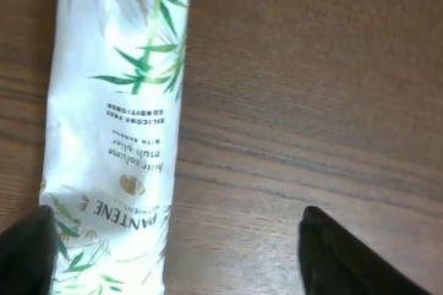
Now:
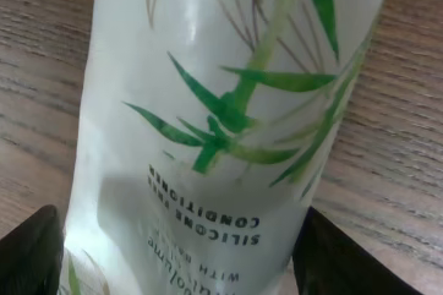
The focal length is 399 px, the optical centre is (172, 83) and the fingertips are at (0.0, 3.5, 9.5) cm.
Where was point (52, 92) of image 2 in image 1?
[0, 86]
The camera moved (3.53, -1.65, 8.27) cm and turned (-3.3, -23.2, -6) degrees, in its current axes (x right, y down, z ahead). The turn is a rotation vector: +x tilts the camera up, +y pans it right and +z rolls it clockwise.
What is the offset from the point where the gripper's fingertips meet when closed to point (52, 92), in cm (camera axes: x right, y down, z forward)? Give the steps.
Match in image 1: (0, 86)
Lens distortion: small
With the camera's turn undone = (0, 86) rotated by (3.3, 23.2, 6) degrees = (172, 55)
Disparity in x = 172 - 52 = 120 px
Pixels from centre = 172 - 172 = 0 px
Depth = (focal length · move right - pixels from centre · move ahead) / disparity = (399 · 3.53 - 0 · 8.27) / 120 = (1408.47 - 0) / 120 = 1408.47 / 120 = 11.7 cm
Right of the camera = (x - centre x) · depth / focal length = (52 - 172) · 11.7 / 399 = -3.5 cm
Down from the camera = (y - centre y) · depth / focal length = (92 - 83) · 11.7 / 399 = 0.3 cm
Offset = (right, down, depth) - fingertips = (-3.5, 0.3, 11.7) - (0.0, 3.5, 9.5) = (-3.5, -3.2, 2.2) cm
Between the fingers? no
